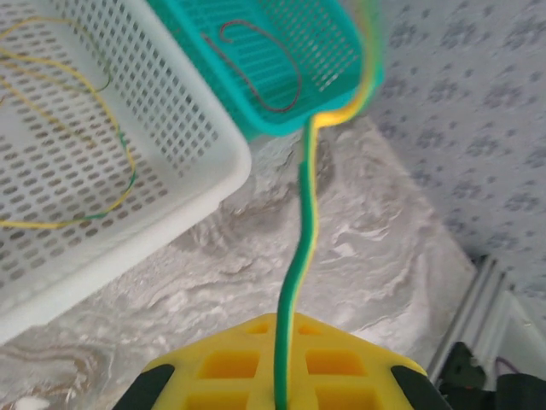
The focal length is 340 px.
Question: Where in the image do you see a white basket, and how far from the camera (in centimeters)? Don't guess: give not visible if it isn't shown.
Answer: (230, 162), 30.1 cm

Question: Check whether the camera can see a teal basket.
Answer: Yep

